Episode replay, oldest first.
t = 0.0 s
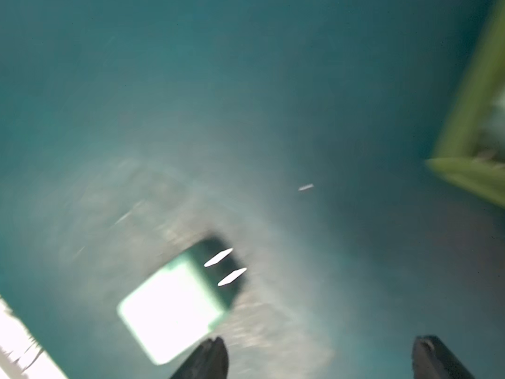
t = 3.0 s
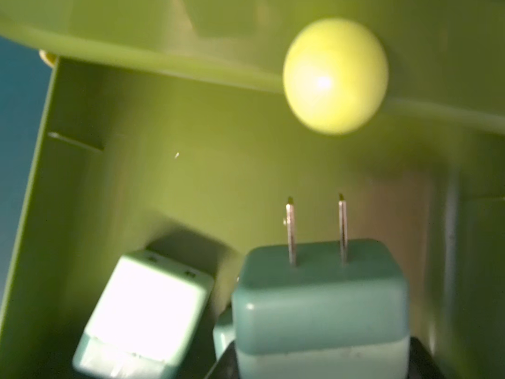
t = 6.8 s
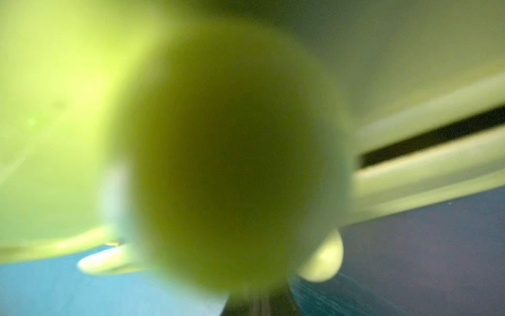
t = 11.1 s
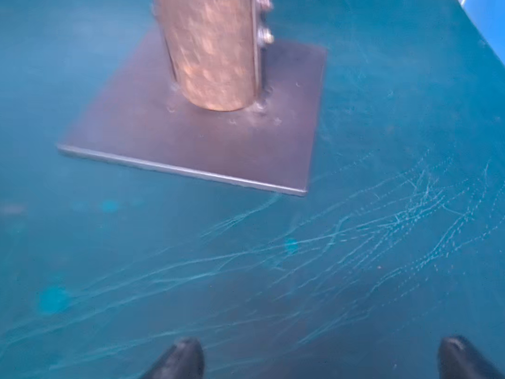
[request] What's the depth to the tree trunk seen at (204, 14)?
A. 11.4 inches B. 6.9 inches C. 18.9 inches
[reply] B
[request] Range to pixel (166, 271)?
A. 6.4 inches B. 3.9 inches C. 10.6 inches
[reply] A
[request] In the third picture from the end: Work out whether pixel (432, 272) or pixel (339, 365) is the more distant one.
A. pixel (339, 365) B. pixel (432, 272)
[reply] B
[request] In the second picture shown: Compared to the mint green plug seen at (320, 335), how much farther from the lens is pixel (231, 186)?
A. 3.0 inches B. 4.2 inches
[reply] B
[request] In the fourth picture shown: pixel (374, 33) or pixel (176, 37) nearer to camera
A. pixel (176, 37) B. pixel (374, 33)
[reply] A
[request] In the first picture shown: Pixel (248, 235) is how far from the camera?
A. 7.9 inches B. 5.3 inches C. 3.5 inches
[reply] A
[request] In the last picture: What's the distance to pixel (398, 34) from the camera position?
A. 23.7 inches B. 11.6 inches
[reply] B
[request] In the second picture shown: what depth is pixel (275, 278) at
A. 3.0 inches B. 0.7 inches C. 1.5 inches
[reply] A
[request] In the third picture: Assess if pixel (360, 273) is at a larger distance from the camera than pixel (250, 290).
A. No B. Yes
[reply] B
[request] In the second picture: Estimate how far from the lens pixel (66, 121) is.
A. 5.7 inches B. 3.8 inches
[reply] A
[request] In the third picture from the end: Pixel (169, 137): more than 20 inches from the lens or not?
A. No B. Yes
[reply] A
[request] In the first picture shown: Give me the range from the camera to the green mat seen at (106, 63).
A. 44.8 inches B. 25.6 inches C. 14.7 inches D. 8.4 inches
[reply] D
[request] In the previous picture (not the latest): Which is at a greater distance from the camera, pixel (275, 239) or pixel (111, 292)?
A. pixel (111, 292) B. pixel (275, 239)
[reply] A
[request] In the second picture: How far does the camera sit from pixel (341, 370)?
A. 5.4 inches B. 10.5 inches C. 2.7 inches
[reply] C
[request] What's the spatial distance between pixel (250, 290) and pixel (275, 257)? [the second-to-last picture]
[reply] 0.8 inches
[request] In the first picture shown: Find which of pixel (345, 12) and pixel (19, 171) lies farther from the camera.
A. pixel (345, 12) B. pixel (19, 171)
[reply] B
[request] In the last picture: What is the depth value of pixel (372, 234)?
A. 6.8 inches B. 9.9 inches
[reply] A
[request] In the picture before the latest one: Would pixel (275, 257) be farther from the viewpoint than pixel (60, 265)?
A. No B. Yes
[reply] A
